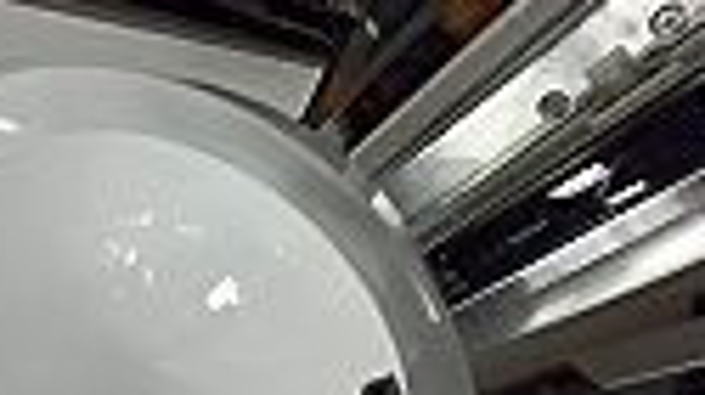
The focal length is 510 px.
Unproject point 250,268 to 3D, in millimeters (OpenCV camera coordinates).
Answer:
(-35, 24, 178)

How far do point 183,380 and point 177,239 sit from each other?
0.054 metres

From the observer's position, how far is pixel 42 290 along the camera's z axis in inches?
7.39

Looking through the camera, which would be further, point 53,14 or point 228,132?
point 53,14

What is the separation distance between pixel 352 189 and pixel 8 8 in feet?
1.646

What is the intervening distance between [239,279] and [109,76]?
8.0 centimetres

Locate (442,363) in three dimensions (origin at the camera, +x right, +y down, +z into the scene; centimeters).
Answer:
(2.6, 4.8, 14.9)

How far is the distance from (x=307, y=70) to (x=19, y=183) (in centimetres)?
67.6

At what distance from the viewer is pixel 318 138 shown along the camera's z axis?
163mm

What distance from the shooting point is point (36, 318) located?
0.617 feet

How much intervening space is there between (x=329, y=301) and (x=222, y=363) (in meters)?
0.058

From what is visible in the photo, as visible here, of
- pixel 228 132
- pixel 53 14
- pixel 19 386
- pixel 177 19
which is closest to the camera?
pixel 228 132

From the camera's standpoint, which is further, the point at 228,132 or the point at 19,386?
the point at 19,386

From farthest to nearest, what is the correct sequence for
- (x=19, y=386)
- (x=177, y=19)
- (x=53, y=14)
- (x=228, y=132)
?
1. (x=177, y=19)
2. (x=53, y=14)
3. (x=19, y=386)
4. (x=228, y=132)

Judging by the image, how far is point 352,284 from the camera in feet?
0.498

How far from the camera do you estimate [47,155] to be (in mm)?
169

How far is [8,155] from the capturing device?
0.557 ft

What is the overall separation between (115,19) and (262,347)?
1.714 feet

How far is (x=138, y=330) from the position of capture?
193 mm

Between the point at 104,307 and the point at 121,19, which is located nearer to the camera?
the point at 104,307

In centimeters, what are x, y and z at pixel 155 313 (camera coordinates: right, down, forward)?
(-7.4, 4.3, 19.1)

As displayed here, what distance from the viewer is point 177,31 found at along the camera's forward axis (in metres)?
0.636

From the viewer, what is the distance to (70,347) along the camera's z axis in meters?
0.191
